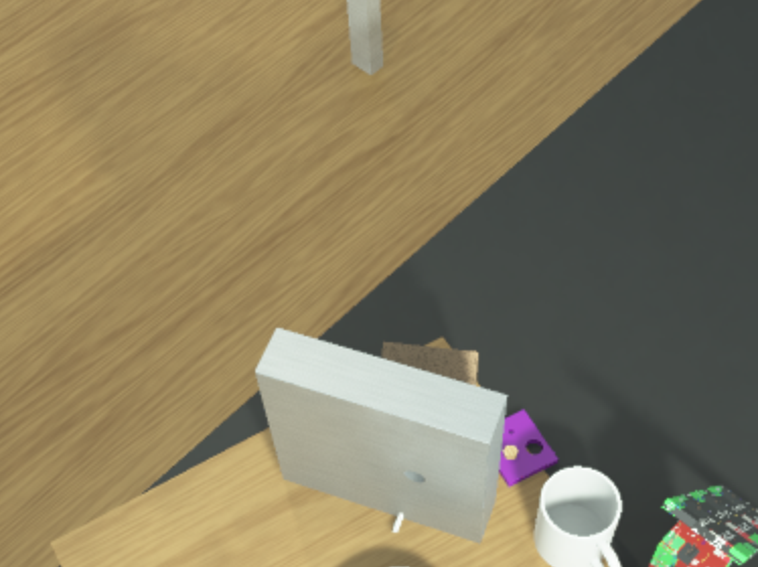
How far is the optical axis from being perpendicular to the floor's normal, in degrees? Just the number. 54
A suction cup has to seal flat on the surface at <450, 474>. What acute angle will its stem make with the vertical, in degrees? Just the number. 90
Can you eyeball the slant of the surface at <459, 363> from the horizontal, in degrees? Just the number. 58
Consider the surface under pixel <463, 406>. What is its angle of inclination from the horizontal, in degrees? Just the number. 0
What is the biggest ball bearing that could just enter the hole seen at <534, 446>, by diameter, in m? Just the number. 0.018
